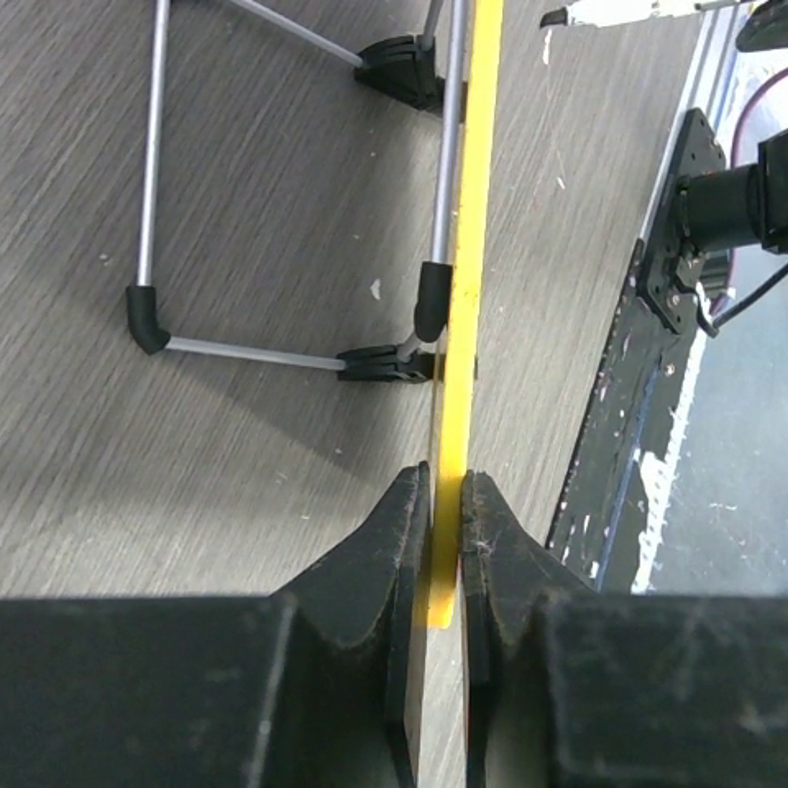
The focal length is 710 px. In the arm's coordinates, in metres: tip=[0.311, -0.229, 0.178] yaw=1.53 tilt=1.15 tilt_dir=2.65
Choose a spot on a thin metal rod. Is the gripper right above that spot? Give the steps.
Thin metal rod: pixel (322, 41)
Spot straight below the gripper: (134, 473)
Offset right in the image ~ 0.075 m
Offset up in the image ~ 0.201 m
Image right, in the arm's axes = (cos(yaw), sin(yaw)) = (cos(1.53), sin(1.53)) = (0.041, 0.999)
Image up, in the arm's axes = (-sin(yaw), cos(yaw)) = (-0.999, 0.041)
Move = offset right * image right + offset up * image up = 0.075 * (0.041, 0.999) + 0.201 * (-0.999, 0.041) = (-0.198, 0.083) m
Target = tip + move = (0.311, -0.229) + (-0.198, 0.083) = (0.113, -0.146) m
Length of the move = sqrt((-0.198)**2 + 0.083**2) = 0.215 m
Lined up (within 0.02 m)? 0.215 >= 0.02, so no
